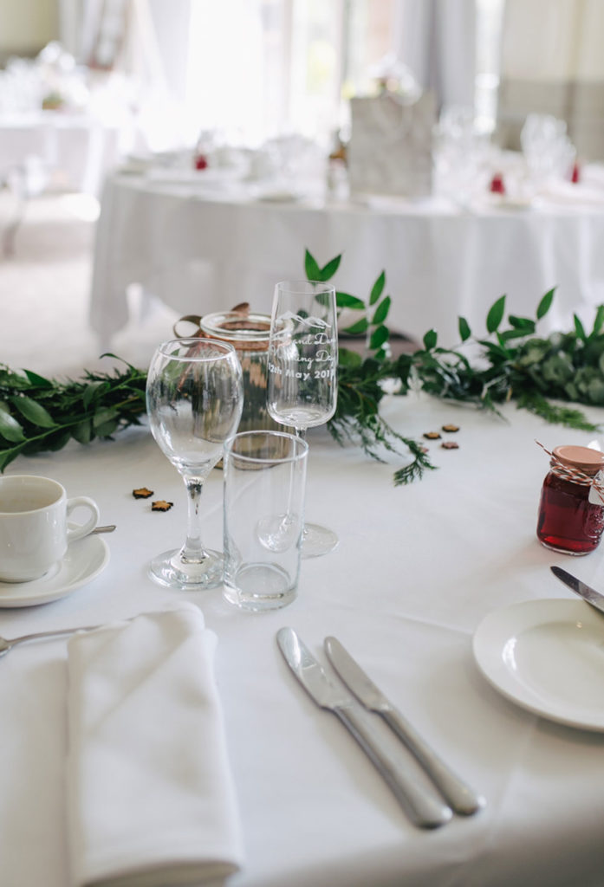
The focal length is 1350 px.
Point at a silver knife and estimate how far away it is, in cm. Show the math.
Location: (360, 731)
Opposite edges: (278, 631), (438, 825)
Size in pixels = sqrt((438 - 278)^2 + (825 - 631)^2) = 251 px
True size ≈ 16.5 cm
Depth = focal length * true size / size in pixels = 1350 * 16.5 / 251 = 88.7 cm
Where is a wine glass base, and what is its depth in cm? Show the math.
Location: (187, 571)
Opposite edges: (149, 569), (223, 572)
Size in pixels = sqrt((223 - 149)^2 + (572 - 569)^2) = 74 px
True size ≈ 5.8 cm
Depth = focal length * true size / size in pixels = 1350 * 5.8 / 74 = 105.8 cm
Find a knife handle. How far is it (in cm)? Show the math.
Location: (395, 775)
Opposite edges: (337, 707), (439, 825)
Size in pixels = sqrt((439 - 337)^2 + (825 - 707)^2) = 156 px
True size ≈ 9.7 cm
Depth = focal length * true size / size in pixels = 1350 * 9.7 / 156 = 83.9 cm
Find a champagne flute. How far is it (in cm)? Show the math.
Location: (304, 371)
Opposite edges: (302, 281), (312, 554)
Size in pixels = sqrt((312 - 302)^2 + (554 - 281)^2) = 273 px
True size ≈ 23.7 cm
Depth = focal length * true size / size in pixels = 1350 * 23.7 / 273 = 117.2 cm
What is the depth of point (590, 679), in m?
0.950
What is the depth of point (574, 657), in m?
0.972
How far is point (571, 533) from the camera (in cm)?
113.7
